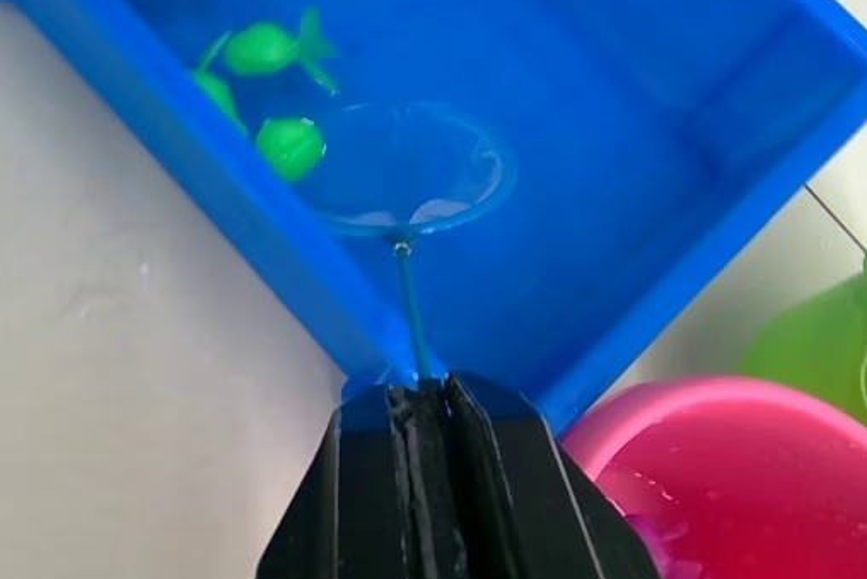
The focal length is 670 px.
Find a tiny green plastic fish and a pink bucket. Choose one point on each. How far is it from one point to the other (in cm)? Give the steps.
Tiny green plastic fish: pixel (263, 50), depth ≈ 21.9 cm
Pink bucket: pixel (801, 516), depth ≈ 17.9 cm
Gap in the image plane ≈ 20.9 cm
Depth gap = 21.9 - 17.9 = 4.0 cm
Distance = √(gap in the image plane² + depth gap²) = √(20.9² + 4.0²) = 21.3 cm
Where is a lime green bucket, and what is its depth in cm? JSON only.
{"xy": [850, 345], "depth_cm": 18.9}
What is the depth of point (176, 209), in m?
0.220
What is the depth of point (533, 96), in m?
0.256
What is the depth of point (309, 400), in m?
0.213
